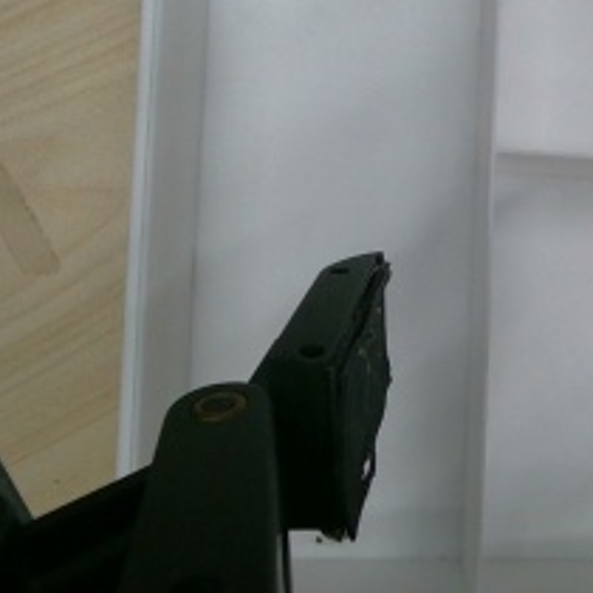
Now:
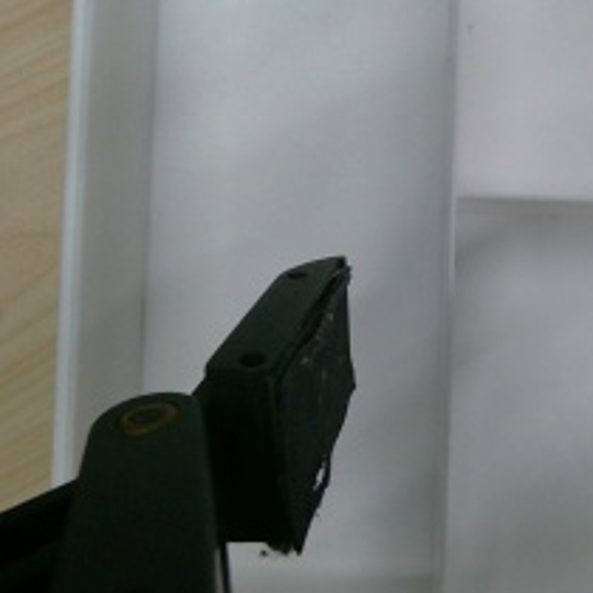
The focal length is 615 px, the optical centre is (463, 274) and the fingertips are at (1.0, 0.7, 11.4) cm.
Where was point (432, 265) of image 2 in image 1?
[468, 232]
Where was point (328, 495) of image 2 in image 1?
[374, 485]
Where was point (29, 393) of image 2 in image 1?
[83, 340]
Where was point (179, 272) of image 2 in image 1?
[230, 241]
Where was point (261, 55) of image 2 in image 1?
[308, 28]
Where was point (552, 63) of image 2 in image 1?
[577, 35]
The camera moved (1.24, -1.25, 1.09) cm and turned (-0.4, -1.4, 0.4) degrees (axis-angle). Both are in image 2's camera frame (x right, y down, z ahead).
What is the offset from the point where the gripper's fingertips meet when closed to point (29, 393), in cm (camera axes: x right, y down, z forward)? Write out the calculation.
Match in image 1: (83, 340)
Lens distortion: small
With the camera's turn undone = (83, 340) rotated by (0.4, 1.4, -0.4) degrees = (104, 337)
Shift in x = 104 - 29 = 75 px
Pixels from centre = 104 - 463 = -359 px
Depth = (focal length * move right - pixels from centre * move ahead) / shift = (615 * 1.24 - (-359) * 1.09) / 75 = (762.6 - (-391.31)) / 75 = 1153.91 / 75 = 15.4 cm
Right of the camera = (x - centre x) * depth / focal length = (29 - 463) * 15.4 / 615 = -10.9 cm
Down from the camera = (y - centre y) * depth / focal length = (393 - 274) * 15.4 / 615 = 3.0 cm
Offset = (right, down, depth) - fingertips = (-10.9, 3.0, 15.4) - (1.0, 0.7, 11.4) = (-11.9, 2.3, 4.0) cm
Between the fingers? no
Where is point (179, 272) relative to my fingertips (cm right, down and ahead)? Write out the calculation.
Match in image 1: (230, 241)
Lens distortion: small
With the camera's turn undone = (230, 241) rotated by (0.4, 1.4, -0.4) degrees = (247, 239)
Shift in x = 247 - 179 = 68 px
Pixels from centre = 247 - 463 = -216 px
Depth = (focal length * move right - pixels from centre * move ahead) / shift = (615 * 1.24 - (-216) * 1.09) / 68 = (762.6 - (-235.44)) / 68 = 998.04 / 68 = 14.7 cm
Right of the camera = (x - centre x) * depth / focal length = (179 - 463) * 14.7 / 615 = -6.8 cm
Down from the camera = (y - centre y) * depth / focal length = (272 - 274) * 14.7 / 615 = 0.0 cm
Offset = (right, down, depth) - fingertips = (-6.8, 0.0, 14.7) - (1.0, 0.7, 11.4) = (-7.8, -0.7, 3.3) cm
Between the fingers? no
